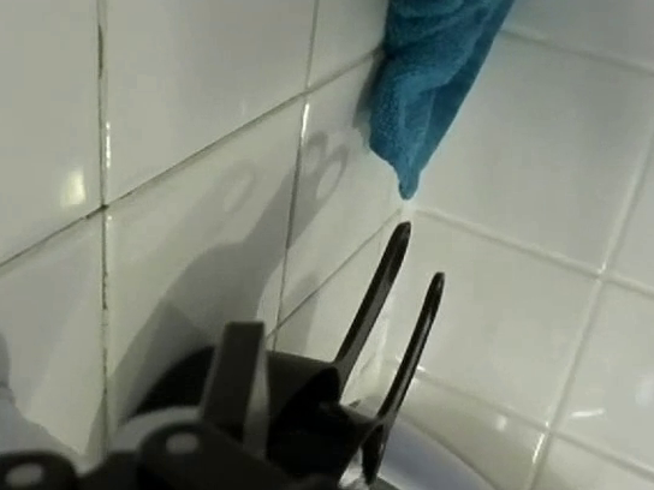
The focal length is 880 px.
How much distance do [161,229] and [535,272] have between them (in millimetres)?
260

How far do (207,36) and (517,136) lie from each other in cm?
22.8

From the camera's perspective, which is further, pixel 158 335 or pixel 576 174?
pixel 576 174

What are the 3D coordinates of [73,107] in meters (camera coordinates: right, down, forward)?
(-0.061, -0.033, 0.212)

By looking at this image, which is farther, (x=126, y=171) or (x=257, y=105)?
(x=257, y=105)

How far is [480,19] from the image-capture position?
1.231 feet

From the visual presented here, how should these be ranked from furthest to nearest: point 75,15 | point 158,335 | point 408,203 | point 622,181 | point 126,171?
point 408,203
point 622,181
point 158,335
point 126,171
point 75,15

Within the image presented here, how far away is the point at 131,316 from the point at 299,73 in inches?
4.17

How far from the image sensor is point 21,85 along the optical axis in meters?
0.194

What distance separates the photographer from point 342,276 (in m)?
0.438

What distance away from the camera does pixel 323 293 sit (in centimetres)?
42.5

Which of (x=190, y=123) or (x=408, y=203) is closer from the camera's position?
(x=190, y=123)

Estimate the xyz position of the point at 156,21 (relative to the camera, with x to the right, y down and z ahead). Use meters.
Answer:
(-0.044, -0.058, 0.229)

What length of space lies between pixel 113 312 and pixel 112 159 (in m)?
0.051

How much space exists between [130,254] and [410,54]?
0.547 ft

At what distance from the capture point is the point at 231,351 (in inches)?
5.54

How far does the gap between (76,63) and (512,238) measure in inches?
12.08

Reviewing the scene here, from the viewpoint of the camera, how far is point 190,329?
1.018ft

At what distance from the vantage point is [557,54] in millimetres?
412

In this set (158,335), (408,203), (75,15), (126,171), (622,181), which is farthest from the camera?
(408,203)

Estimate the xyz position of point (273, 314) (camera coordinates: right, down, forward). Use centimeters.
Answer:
(-2.3, 2.9, 37.4)

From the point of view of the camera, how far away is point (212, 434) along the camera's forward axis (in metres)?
0.117

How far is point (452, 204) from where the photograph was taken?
47.5 centimetres
